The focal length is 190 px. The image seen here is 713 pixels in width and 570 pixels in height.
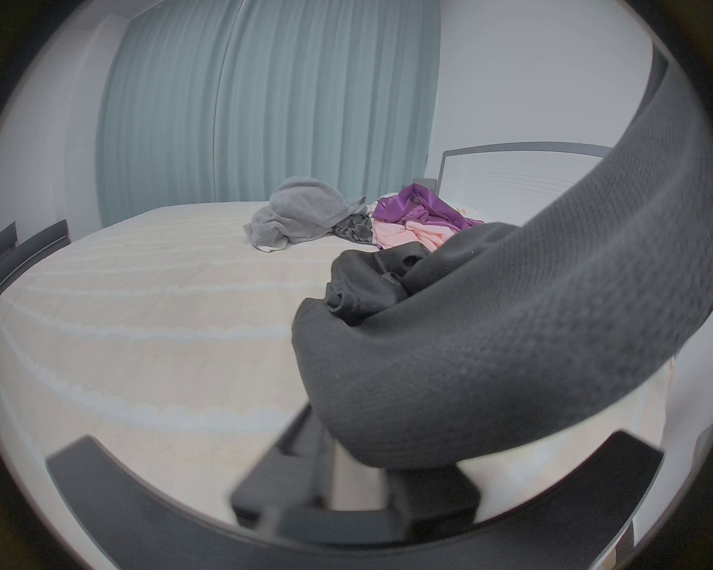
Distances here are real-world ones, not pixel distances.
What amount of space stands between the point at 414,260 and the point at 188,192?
1.89 meters

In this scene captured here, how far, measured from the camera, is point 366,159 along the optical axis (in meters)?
1.33

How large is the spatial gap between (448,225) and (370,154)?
132.8 cm

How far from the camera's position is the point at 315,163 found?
1278mm

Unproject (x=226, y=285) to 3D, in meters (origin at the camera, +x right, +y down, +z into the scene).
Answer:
(-0.152, 0.001, 0.201)

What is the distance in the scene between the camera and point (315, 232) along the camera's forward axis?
399mm

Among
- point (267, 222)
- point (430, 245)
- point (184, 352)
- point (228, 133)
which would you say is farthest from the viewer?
point (228, 133)

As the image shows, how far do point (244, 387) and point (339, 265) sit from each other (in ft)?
0.47

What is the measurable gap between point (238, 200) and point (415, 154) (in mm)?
1481

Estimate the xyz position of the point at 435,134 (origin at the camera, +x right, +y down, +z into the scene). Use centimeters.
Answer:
(62.1, -117.7, 119.5)

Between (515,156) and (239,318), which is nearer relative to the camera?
(239,318)

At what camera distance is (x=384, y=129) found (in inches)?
48.35

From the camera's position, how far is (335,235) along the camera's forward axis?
0.44m

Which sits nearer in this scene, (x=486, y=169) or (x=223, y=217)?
(x=223, y=217)

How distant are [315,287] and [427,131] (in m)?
1.75

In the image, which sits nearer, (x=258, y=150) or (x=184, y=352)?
(x=184, y=352)

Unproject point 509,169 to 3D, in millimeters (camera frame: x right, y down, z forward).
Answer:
(683, -515, 631)

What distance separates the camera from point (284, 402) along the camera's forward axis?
100mm

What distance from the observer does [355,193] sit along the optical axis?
1441 mm

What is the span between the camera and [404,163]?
140.7cm

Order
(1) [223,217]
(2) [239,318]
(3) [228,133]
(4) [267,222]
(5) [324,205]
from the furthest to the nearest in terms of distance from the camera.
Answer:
(3) [228,133] > (1) [223,217] > (5) [324,205] > (4) [267,222] > (2) [239,318]

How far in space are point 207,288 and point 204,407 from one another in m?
0.15

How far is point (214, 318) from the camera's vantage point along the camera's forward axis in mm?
151
